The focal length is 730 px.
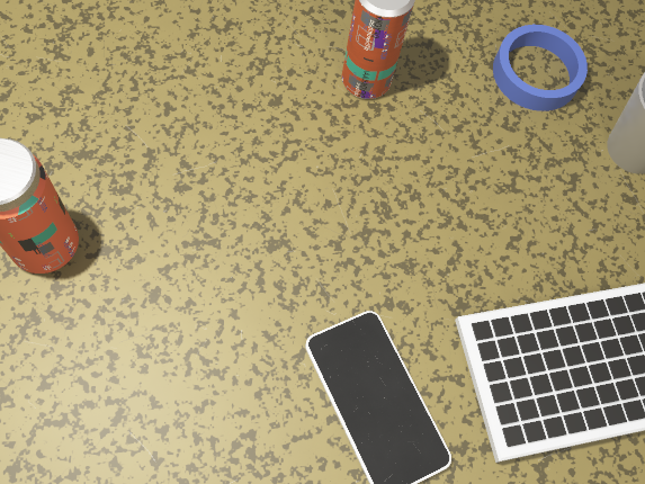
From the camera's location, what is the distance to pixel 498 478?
0.621 metres

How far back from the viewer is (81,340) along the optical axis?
0.638m

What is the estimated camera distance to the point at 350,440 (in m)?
0.617

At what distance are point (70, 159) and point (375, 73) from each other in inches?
12.17

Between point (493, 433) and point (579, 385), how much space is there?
3.58 inches

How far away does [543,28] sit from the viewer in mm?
792

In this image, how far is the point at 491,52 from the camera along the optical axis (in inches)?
31.63

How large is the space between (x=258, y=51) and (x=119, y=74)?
0.146m

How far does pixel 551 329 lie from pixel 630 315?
8.0cm

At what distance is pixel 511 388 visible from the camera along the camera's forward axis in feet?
2.097

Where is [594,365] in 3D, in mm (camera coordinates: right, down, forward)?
(244, 111, 652)

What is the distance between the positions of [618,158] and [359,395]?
0.370m

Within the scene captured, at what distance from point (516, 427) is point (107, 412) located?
349 mm

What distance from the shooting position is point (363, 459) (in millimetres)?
610

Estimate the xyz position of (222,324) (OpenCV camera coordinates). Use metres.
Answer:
(-0.090, 0.074, 0.655)

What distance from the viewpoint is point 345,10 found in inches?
31.85

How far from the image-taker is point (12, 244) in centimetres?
59.3

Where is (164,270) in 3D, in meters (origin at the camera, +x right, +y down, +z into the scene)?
(-0.145, 0.026, 0.670)
